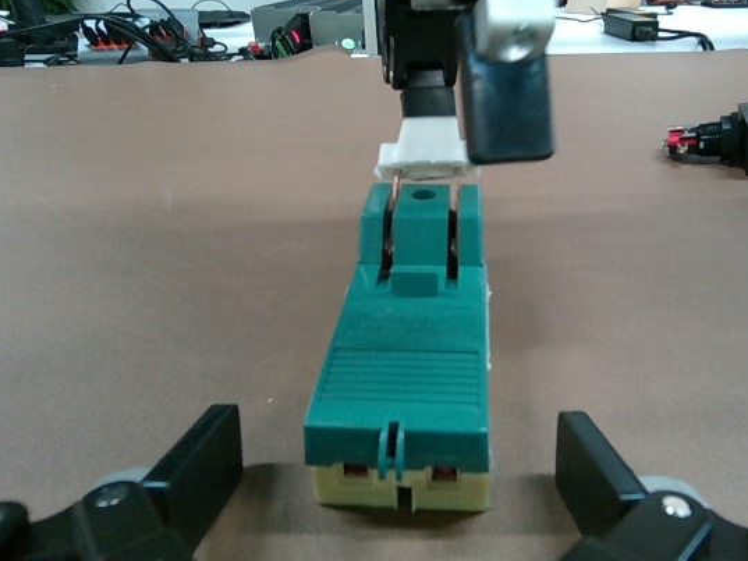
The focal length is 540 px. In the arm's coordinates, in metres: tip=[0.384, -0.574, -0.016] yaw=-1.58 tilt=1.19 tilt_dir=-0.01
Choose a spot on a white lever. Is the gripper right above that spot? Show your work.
White lever: pixel (424, 152)
Going straight down, the gripper lands at: (403, 436)
Gap right in the picture ≈ 0.007 m
Gap up in the picture ≈ 0.081 m
Picture right, in the arm's axes = (cos(yaw), sin(yaw)) = (cos(-1.58), sin(-1.58)) = (-0.009, -1.000)
Picture up, in the arm's axes = (-sin(yaw), cos(yaw)) = (1.000, -0.009)
Move = gap right × picture right + gap up × picture up = 0.007 × (-0.009, -1.000) + 0.081 × (1.000, -0.009) = (0.081, -0.008) m
Goal = tip + move = (0.384, -0.574) + (0.081, -0.008) = (0.465, -0.582) m
Distance to move = √(0.081² + (-0.008)²) = 0.081 m
Lined up (within 0.02 m)? 0.081 ≥ 0.02, so no
